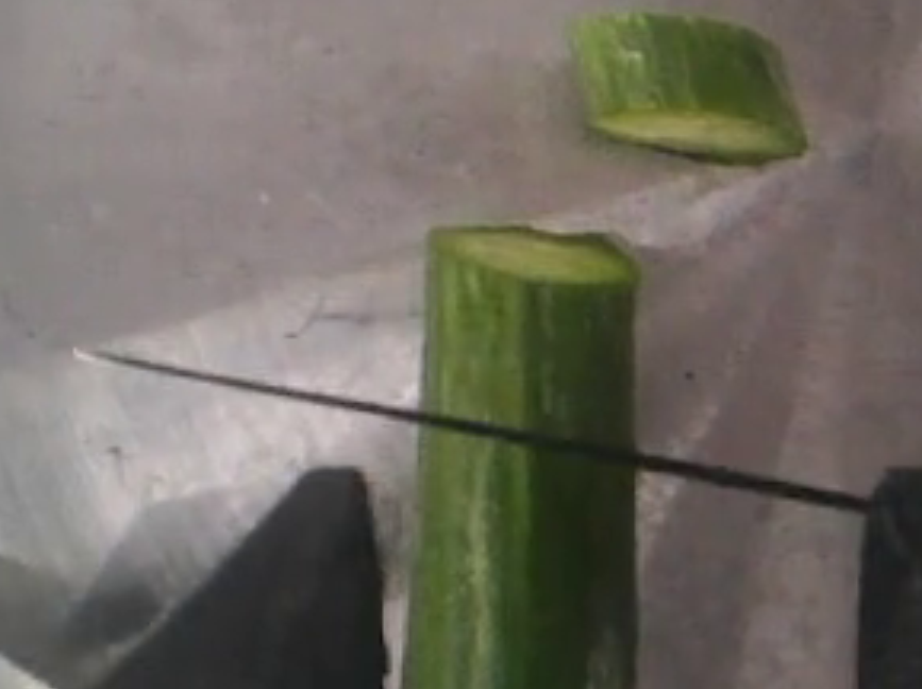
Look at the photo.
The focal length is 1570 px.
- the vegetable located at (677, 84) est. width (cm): 2.5
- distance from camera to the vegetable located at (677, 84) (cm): 18.0
